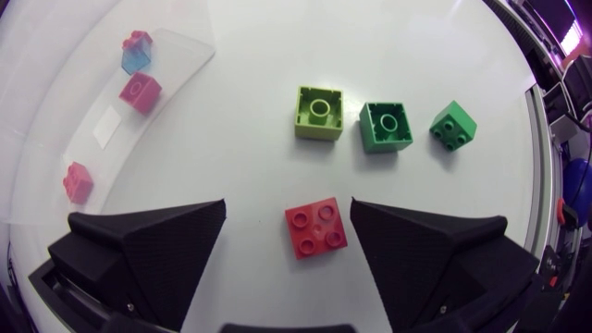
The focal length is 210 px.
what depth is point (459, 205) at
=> It's 131 millimetres away.
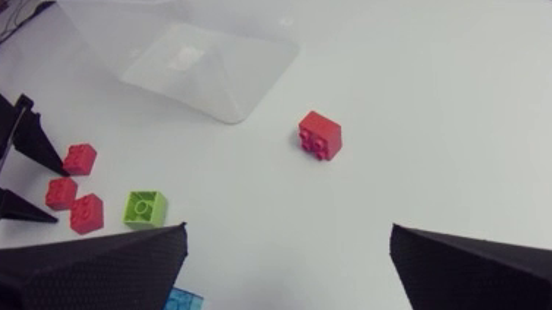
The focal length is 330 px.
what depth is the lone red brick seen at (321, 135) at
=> It's 270 millimetres away.
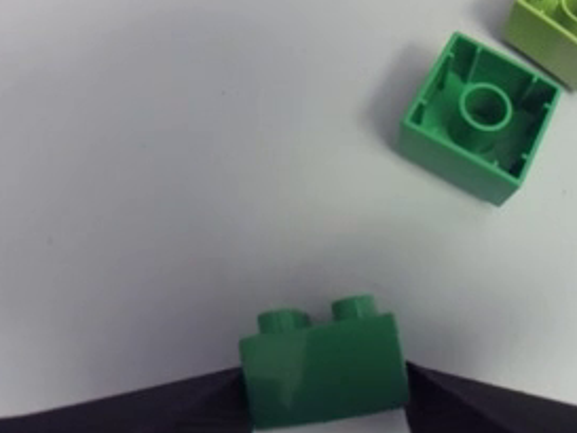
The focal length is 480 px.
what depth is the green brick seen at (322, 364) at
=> It's 115 millimetres away.
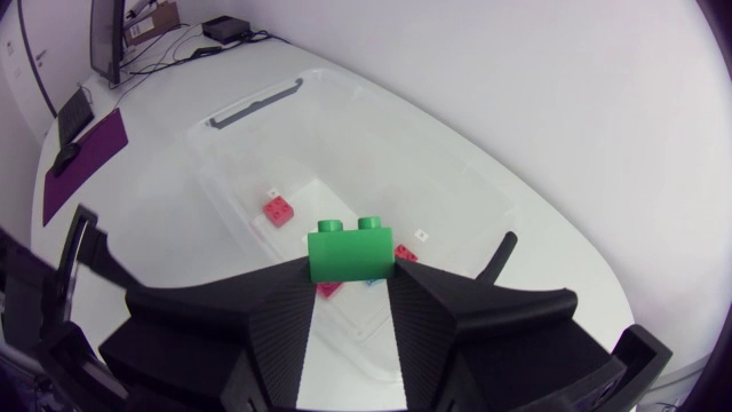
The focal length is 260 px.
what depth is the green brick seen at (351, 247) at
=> It's 98 millimetres away.
